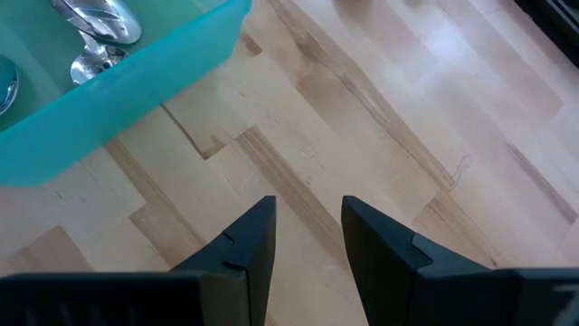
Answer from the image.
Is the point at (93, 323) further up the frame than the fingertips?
No
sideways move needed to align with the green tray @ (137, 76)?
0.088 metres to the left
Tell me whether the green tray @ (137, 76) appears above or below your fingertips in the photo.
Above
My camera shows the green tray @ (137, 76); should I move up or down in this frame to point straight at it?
Up
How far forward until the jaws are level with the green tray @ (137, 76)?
About 0.059 metres
